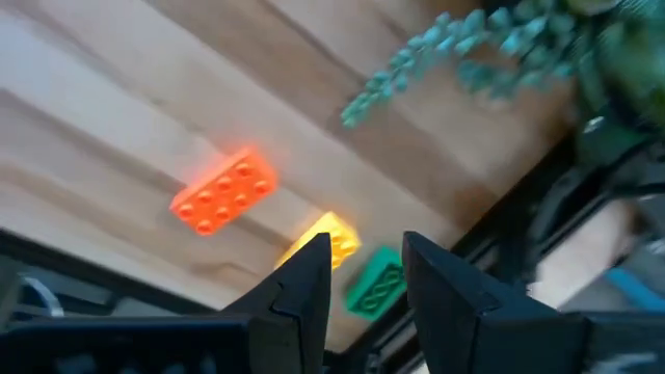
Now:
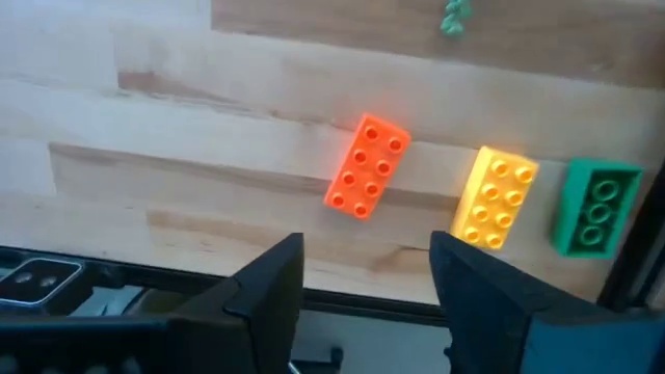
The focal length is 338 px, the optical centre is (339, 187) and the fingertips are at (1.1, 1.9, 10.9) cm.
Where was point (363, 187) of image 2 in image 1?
[216, 210]
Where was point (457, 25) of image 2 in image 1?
[353, 120]
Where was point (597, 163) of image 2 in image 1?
[394, 258]
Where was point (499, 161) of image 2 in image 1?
[337, 231]
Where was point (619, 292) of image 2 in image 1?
[367, 342]
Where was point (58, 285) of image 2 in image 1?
out of view
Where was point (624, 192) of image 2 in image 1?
[401, 282]
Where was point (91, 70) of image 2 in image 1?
out of view
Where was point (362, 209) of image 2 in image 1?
[205, 227]
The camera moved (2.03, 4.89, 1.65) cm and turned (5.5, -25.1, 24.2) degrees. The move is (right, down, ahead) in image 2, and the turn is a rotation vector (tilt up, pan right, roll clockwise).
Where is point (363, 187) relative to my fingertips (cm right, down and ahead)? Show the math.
Match in image 1: (216, 210)
Lens distortion: small
With the camera's turn undone = (216, 210) rotated by (-5.5, 25.1, -24.2) degrees = (391, 257)
Disparity in y = 257 − 187 = 70 px
Pixels from centre = 257 − 187 = 70 px
Depth = (focal length × move down − pixels from centre × move ahead) / disparity = (338 × 4.89 − 70 × 1.65) / 70 = (1652.82 − 115.5) / 70 = 1537.32 / 70 = 22.0 cm
Right of the camera = (x − centre x) × depth / focal length = (363 − 339) × 22.0 / 338 = 1.6 cm
Down from the camera = (y − centre y) × depth / focal length = (187 − 187) × 22.0 / 338 = 0.0 cm
Offset = (right, down, depth) − fingertips = (1.6, 0.0, 22.0) − (1.1, 1.9, 10.9) = (0.5, -1.9, 11.1) cm
Would closing now pinch that exact spot? no
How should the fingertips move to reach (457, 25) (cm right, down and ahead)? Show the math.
Match in image 1: (353, 120)
Lens distortion: small
With the camera's turn undone = (353, 120) rotated by (-5.5, 25.1, -24.2) degrees = (482, 115)
Disparity in y = 115 − 25 = 90 px
Pixels from centre = 115 − 187 = -72 px
Depth = (focal length × move down − pixels from centre × move ahead) / disparity = (338 × 4.89 − (-72) × 1.65) / 90 = (1652.82 − (-118.8)) / 90 = 1771.62 / 90 = 19.7 cm
Right of the camera = (x − centre x) × depth / focal length = (457 − 339) × 19.7 / 338 = 6.9 cm
Down from the camera = (y − centre y) × depth / focal length = (25 − 187) × 19.7 / 338 = -9.4 cm
Offset = (right, down, depth) − fingertips = (6.9, -9.4, 19.7) − (1.1, 1.9, 10.9) = (5.8, -11.3, 8.8) cm
Would closing now pinch that exact spot? no
